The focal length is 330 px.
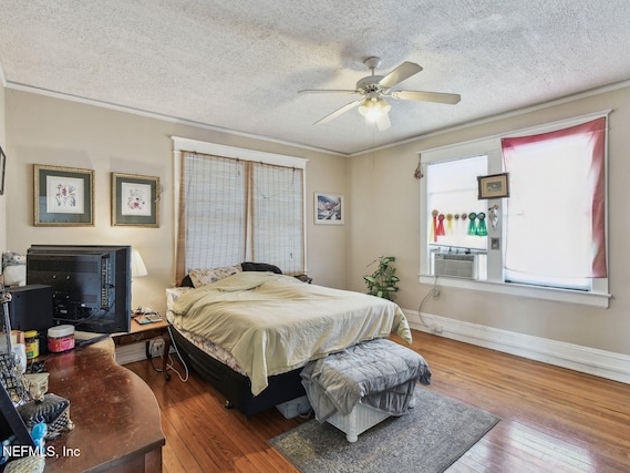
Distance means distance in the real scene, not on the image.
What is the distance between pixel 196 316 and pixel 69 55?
2.21 metres

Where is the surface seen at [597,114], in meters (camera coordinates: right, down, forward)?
(2.63, -1.13, 3.07)

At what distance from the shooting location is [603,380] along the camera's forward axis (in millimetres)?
2965

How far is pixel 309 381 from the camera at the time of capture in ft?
7.56

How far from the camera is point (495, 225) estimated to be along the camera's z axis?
3.72 meters

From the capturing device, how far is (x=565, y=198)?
3251 mm

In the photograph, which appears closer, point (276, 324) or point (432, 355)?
point (276, 324)

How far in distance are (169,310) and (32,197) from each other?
1588mm

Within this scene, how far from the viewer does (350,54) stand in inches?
94.5

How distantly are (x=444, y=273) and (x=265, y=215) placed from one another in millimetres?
2451

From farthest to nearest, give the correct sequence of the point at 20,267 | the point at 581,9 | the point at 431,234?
the point at 431,234 → the point at 20,267 → the point at 581,9

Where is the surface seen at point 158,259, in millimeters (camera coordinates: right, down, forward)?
(-1738, 260, 3619)

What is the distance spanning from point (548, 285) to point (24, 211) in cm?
508

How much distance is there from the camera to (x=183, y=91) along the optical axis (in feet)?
9.86

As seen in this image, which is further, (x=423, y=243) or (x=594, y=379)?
(x=423, y=243)

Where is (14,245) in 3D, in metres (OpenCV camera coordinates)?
(-2.64, 0.08, 2.85)

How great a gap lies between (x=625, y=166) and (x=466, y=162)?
4.75ft

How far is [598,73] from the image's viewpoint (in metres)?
2.75

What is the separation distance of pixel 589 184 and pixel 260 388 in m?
3.43

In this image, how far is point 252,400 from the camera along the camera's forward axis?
2.22m

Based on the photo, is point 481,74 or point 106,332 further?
point 481,74

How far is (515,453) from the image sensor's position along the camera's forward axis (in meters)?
2.01

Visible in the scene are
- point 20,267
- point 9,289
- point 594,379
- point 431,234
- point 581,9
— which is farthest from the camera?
point 431,234
